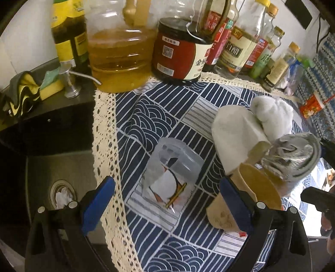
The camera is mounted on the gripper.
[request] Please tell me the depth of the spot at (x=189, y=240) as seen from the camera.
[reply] approximately 13.1 cm
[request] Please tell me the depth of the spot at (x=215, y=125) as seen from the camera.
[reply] approximately 17.8 cm
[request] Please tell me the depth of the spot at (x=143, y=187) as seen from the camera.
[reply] approximately 15.1 cm
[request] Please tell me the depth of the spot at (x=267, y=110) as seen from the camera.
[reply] approximately 11.7 cm
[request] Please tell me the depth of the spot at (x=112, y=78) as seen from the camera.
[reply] approximately 18.5 cm
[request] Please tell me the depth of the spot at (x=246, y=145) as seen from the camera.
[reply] approximately 13.8 cm
